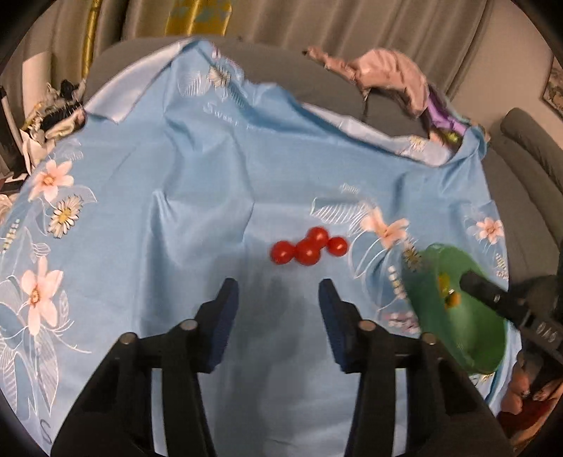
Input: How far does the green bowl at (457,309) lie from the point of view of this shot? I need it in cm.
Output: Roughly 26.7 cm from the viewpoint.
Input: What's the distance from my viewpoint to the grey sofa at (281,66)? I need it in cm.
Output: About 41.1 cm from the camera.
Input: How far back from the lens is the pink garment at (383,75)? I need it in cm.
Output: Roughly 43.9 cm from the viewpoint.
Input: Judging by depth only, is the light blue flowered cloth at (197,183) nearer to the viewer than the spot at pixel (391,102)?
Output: Yes.
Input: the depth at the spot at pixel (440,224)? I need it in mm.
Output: Approximately 457 mm.
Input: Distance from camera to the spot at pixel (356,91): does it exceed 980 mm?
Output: No.
